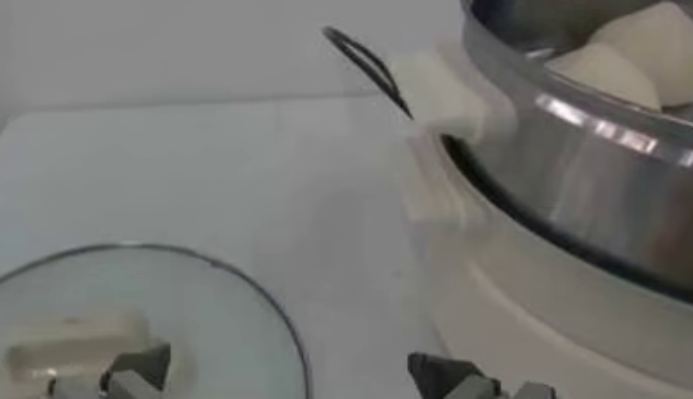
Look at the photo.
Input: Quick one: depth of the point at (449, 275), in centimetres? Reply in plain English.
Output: The point at (449, 275) is at a depth of 38 centimetres.
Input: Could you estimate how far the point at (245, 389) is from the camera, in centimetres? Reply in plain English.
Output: The camera is separated from the point at (245, 389) by 37 centimetres.
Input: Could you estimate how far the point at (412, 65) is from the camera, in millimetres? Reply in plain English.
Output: The camera is separated from the point at (412, 65) by 318 millimetres.
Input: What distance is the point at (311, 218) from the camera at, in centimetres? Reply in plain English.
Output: Looking through the camera, the point at (311, 218) is about 51 centimetres away.
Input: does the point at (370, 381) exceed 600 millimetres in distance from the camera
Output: Nope.
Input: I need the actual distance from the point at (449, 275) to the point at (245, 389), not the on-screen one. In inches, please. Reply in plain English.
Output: Going straight from the point at (449, 275) to the point at (245, 389) covers 6 inches.
